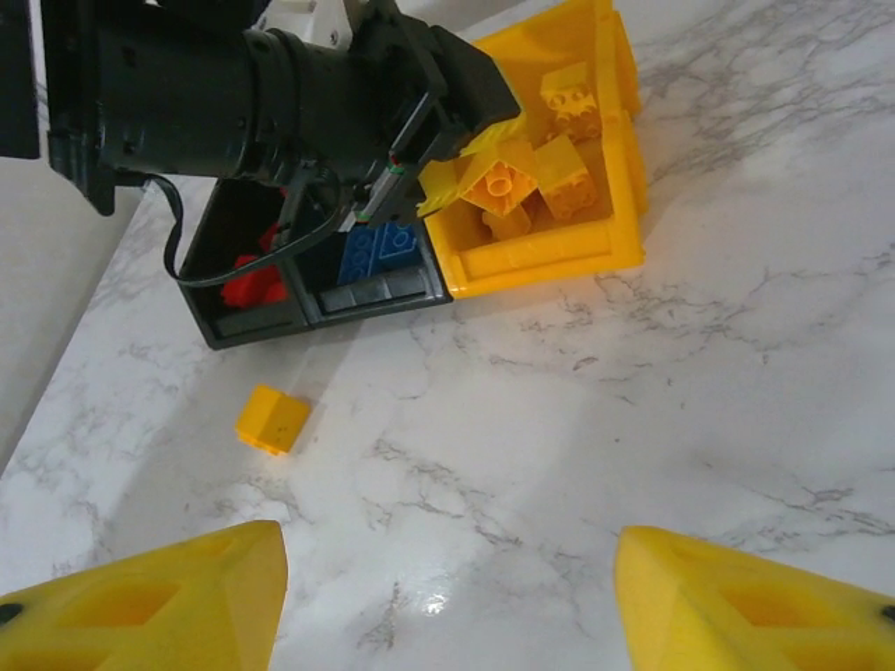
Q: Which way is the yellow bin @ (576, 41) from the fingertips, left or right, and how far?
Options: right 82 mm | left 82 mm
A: right 82 mm
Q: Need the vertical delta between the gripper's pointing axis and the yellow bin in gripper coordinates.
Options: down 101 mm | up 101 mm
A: up 101 mm
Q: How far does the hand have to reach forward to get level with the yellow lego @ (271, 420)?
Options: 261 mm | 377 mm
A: 261 mm
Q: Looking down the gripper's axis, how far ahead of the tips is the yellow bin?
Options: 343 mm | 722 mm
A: 343 mm
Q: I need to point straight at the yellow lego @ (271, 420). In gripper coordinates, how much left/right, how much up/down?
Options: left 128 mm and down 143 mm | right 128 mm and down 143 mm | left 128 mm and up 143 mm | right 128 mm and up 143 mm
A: left 128 mm and down 143 mm
